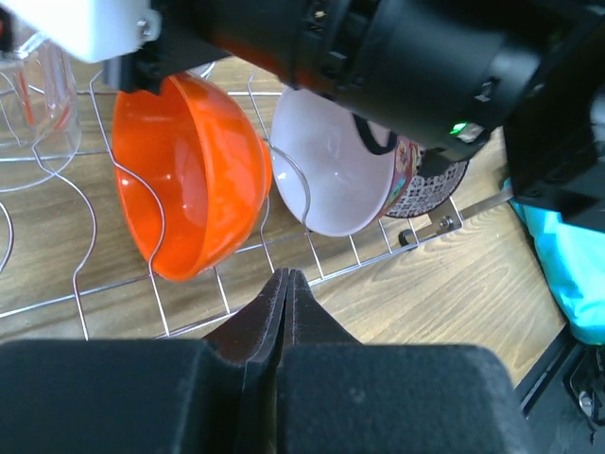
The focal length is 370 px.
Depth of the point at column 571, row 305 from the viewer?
Estimated at 50.6 centimetres.
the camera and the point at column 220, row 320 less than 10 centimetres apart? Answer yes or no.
no
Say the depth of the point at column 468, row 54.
Close to 10.3 centimetres.
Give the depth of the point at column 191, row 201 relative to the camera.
Its depth is about 23.1 centimetres.
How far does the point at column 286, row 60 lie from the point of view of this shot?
12.1 centimetres.
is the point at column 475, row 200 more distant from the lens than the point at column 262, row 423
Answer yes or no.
yes
